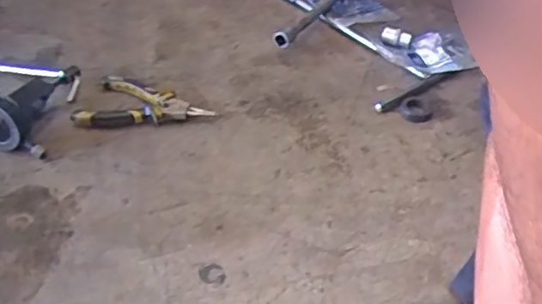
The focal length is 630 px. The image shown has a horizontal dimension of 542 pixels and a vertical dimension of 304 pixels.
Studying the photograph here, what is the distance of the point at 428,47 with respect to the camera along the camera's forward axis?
0.834m

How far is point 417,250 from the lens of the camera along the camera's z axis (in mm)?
576

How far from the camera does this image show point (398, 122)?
725mm

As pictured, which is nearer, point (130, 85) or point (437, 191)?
point (437, 191)

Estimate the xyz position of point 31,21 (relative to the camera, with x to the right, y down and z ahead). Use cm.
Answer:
(-34.6, -18.9, 93.1)

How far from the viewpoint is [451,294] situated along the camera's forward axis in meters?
0.538

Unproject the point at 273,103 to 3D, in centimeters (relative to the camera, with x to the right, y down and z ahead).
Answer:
(0.3, -5.9, 75.7)

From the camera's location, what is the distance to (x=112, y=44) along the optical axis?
887 millimetres

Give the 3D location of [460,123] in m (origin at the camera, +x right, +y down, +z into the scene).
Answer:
(0.224, -0.034, 0.729)

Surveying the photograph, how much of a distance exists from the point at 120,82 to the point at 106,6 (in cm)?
24.9

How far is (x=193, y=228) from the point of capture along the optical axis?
1.970 ft

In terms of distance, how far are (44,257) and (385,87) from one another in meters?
0.437

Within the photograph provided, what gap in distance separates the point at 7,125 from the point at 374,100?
16.19 inches

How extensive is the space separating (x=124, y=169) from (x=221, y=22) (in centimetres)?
33.4

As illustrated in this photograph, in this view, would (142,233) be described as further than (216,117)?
No

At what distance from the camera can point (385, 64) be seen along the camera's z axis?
817mm

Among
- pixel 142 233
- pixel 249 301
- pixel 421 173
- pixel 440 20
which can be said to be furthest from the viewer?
pixel 440 20

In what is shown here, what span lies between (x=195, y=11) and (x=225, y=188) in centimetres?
41.0

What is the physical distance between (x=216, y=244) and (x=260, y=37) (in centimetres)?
38.1

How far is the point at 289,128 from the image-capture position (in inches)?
28.35

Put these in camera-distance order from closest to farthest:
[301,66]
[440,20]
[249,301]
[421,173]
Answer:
[249,301] → [421,173] → [301,66] → [440,20]

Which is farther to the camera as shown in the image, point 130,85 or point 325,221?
point 130,85

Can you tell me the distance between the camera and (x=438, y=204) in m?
0.620
